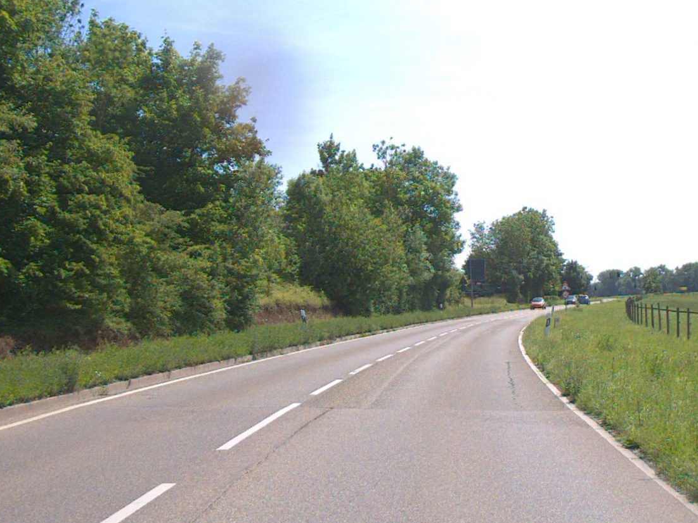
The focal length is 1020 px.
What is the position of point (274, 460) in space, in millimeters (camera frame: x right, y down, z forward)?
(-688, 1763, 9551)

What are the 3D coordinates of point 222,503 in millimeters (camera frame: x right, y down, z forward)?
(-930, 1697, 7601)

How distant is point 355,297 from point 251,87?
69.1 feet

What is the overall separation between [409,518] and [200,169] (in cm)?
3431

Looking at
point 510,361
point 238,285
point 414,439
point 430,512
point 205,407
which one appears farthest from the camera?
point 238,285

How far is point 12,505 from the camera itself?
25.1 feet

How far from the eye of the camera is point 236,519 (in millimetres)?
6939

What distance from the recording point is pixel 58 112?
27.7 metres

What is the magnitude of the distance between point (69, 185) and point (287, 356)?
6.98 metres

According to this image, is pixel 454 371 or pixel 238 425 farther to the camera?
pixel 454 371

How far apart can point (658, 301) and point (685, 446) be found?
126 ft

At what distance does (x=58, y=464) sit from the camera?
9487 millimetres

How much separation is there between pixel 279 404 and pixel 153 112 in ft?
105

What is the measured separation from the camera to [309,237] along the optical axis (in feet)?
209

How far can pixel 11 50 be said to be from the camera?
2621 centimetres

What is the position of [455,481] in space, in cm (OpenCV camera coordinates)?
(88, 173, 836)

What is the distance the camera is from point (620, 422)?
1174 centimetres

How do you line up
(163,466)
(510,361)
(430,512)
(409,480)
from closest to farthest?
1. (430,512)
2. (409,480)
3. (163,466)
4. (510,361)

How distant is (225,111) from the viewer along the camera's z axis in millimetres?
43246

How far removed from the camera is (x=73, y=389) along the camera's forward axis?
50.8 feet

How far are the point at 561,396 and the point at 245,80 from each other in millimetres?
30156

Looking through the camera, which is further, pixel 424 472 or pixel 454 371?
pixel 454 371
